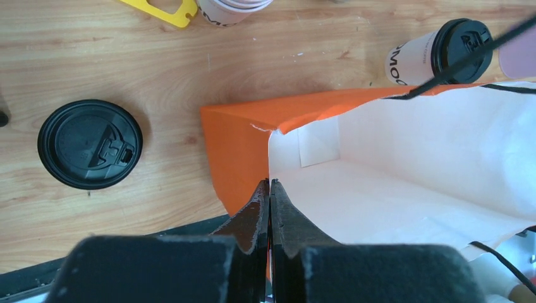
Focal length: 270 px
**How far is the loose lid at column 88, row 144 displaced sideways from the gripper fingers in centimetres?**
19.4 cm left

**Compute the lateral displacement of the takeout coffee at column 435, row 50 from the center of the fingertips. Answer in centimetres.**
20.8 cm right

**Going 40 cm along the direction the fingers point: short of the takeout coffee at column 435, row 50 still? (yes/no)**
no

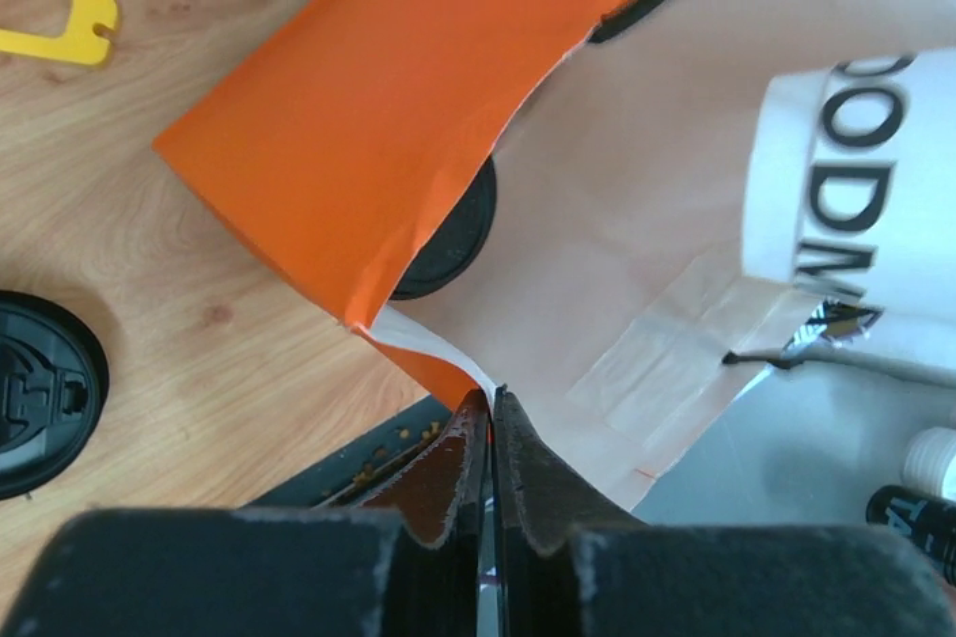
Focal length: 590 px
**How far is the cup at column 915, row 178 displaced sideways from the gripper fingers in centimetres?**
10.3 cm right

**Going 9 cm along the direction the fingers point: short of the cup at column 915, row 178 still? (yes/no)**
no

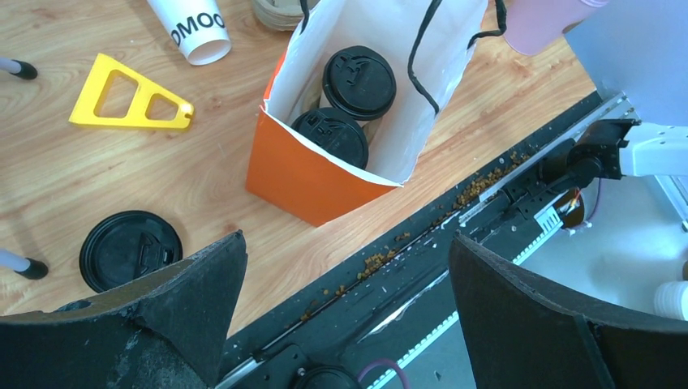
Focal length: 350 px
**How far is the loose black lid at column 130, row 250 displaced sideways from the gripper fingers in centimetres?**
23.3 cm left

**Going 7 cm along the direction the fingers point: short of the loose black lid at column 130, row 250 still? (yes/no)**
yes

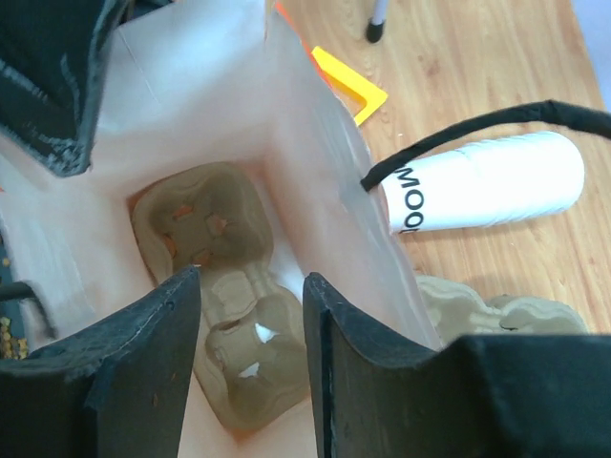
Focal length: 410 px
**How far is the brown pulp cup carrier at column 234, row 287 displaced sideways from the gripper fingers in centimetres?**
2.1 cm left

**Going 7 cm along the direction the fingers point: short of the brown pulp cup carrier at column 234, row 287 still? (yes/no)**
yes

